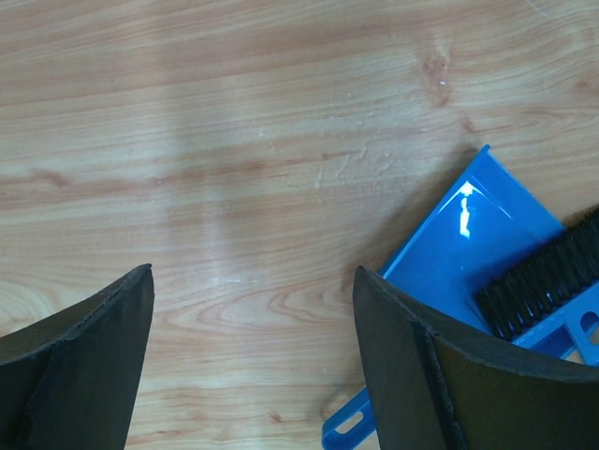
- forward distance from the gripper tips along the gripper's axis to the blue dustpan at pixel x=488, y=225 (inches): 2.4
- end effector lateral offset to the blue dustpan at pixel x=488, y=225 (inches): right 5.1
